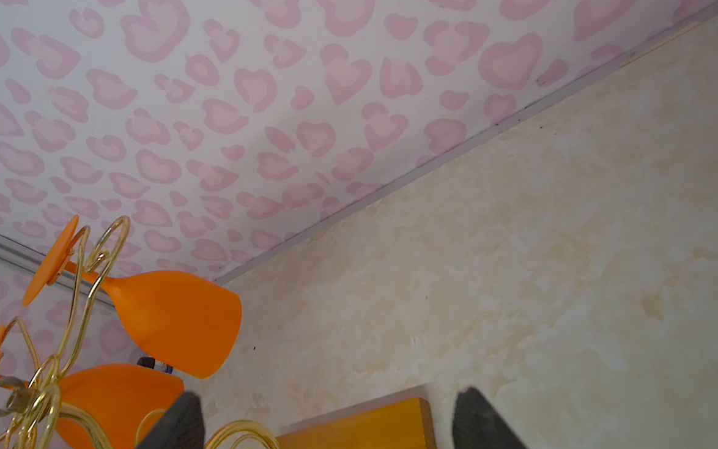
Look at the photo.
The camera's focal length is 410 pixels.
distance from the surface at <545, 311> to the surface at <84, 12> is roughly 58.6 cm
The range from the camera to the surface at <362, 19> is 45.6 cm.
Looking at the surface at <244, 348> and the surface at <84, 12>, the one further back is the surface at <244, 348>.
